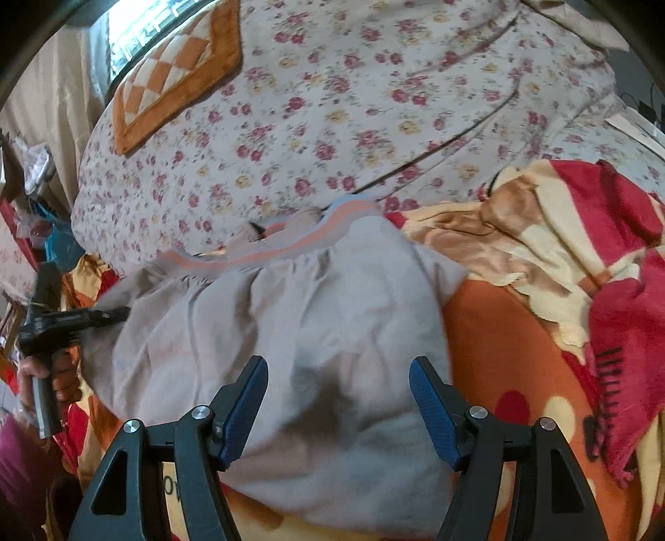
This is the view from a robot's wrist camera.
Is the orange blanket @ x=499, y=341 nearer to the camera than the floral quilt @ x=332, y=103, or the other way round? orange blanket
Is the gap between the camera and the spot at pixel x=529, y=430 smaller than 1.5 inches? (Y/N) N.
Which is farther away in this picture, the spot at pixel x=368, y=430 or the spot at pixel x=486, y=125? spot at pixel x=486, y=125
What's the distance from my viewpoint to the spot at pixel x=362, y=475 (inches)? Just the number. 4.4
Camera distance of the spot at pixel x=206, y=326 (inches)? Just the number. 7.9
